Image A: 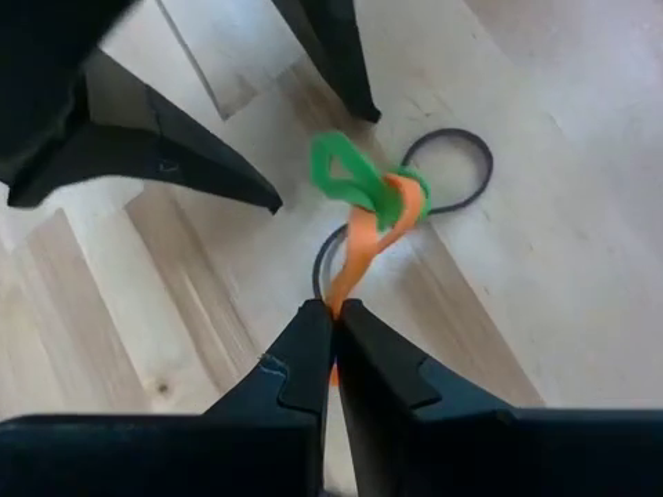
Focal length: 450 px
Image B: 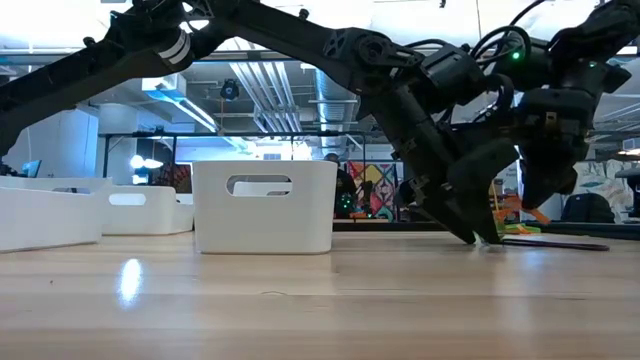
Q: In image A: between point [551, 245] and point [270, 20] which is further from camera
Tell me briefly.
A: Between point [551, 245] and point [270, 20], the one lying at greater depth is point [270, 20].
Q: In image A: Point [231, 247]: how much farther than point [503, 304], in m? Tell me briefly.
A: The extra depth of point [231, 247] over point [503, 304] is 0.028 m.
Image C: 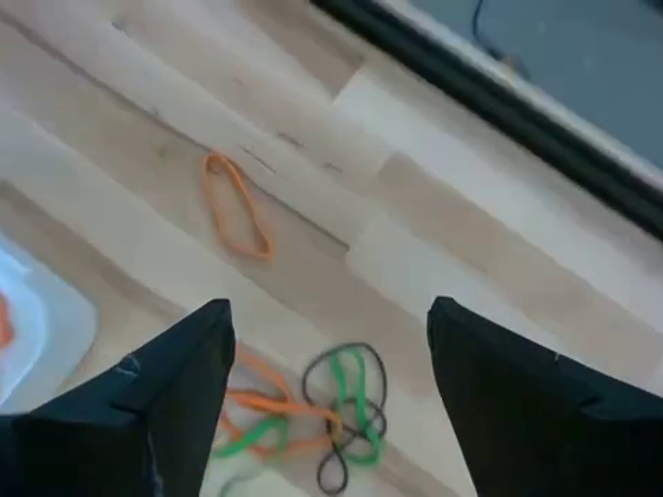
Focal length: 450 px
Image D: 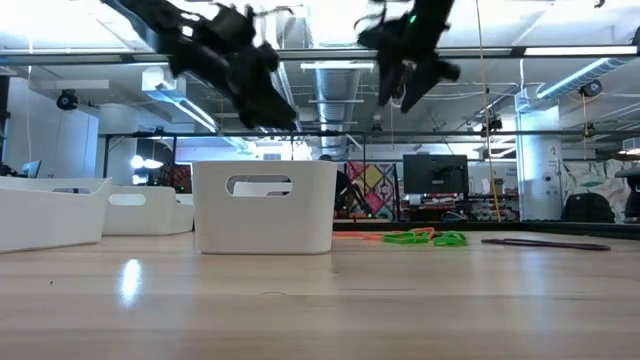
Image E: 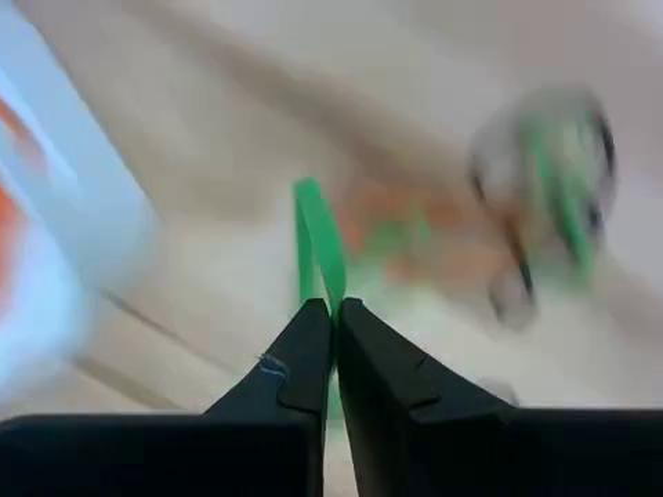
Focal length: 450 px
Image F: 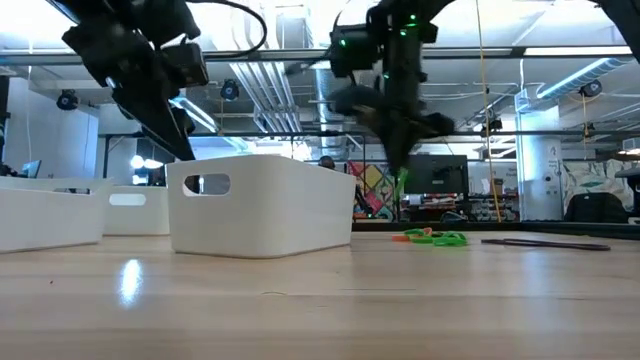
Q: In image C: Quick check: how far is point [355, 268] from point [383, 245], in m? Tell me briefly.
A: In the real scene, point [355, 268] and point [383, 245] are separated by 0.024 m, point to point.
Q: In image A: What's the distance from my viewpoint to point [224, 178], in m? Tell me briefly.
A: Point [224, 178] sits 0.133 m from the camera.
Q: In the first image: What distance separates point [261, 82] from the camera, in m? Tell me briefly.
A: Point [261, 82] has a depth from the camera of 0.158 m.
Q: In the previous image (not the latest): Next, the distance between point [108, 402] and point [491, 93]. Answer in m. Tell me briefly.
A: Taking depth into account, point [108, 402] and point [491, 93] are 0.232 m apart.
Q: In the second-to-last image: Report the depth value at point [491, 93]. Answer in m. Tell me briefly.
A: Relative to the camera, point [491, 93] sits at a depth of 0.182 m.
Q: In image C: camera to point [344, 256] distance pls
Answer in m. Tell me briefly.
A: Relative to the camera, point [344, 256] sits at a depth of 0.302 m.
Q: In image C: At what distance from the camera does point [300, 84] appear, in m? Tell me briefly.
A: Measured from the camera, point [300, 84] is 0.315 m away.
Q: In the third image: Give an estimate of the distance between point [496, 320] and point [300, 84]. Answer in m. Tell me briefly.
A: Point [496, 320] and point [300, 84] are 0.208 m apart.
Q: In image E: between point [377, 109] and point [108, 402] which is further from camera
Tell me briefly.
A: Between point [377, 109] and point [108, 402], the greater distance from the camera belongs to point [108, 402].
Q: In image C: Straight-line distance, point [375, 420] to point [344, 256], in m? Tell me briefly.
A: Between point [375, 420] and point [344, 256], the distance is 0.107 m.
